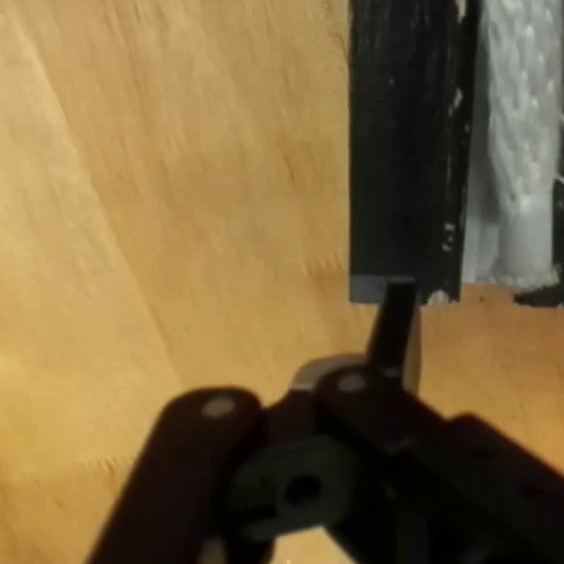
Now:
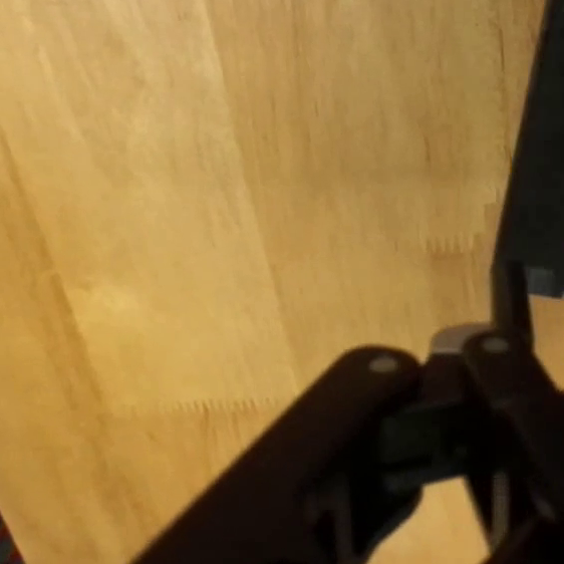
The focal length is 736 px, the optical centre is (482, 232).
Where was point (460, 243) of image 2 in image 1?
[340, 261]
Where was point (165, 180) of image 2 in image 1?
[24, 233]
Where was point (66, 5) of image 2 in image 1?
out of view
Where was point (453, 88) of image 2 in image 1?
[305, 103]
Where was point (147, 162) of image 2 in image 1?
[2, 216]
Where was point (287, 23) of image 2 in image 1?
[122, 56]
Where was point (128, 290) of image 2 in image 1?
[7, 352]
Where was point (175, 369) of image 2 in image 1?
[70, 429]
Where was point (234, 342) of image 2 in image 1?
[127, 393]
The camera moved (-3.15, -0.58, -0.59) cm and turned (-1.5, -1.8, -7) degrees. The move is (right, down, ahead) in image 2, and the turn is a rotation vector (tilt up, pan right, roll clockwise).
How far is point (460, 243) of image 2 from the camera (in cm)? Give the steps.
In image 1: (340, 261)
Lens distortion: small
Corrected for the turn = (340, 261) rotated by (1.5, 1.8, 7) degrees = (363, 226)
Disparity in x = 363 - 460 = -97 px
Pixels from centre = 363 - 482 = -119 px
Depth = (focal length × move right - pixels from centre × move ahead) / disparity = (736 × (-3.15) - (-119) × (-0.59)) / (-97) = (-2318.4 - 70.21) / (-97) = -2388.61 / (-97) = 24.6 cm
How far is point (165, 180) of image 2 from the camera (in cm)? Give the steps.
In image 1: (24, 233)
Lens distortion: small
Corrected for the turn = (24, 233) rotated by (1.5, 1.8, 7) degrees = (59, 160)
Disparity in x = 59 - 165 = -106 px
Pixels from centre = 59 - 482 = -423 px
Depth = (focal length × move right - pixels from centre × move ahead) / disparity = (736 × (-3.15) - (-423) × (-0.59)) / (-106) = (-2318.4 - 249.57) / (-106) = -2567.97 / (-106) = 24.2 cm
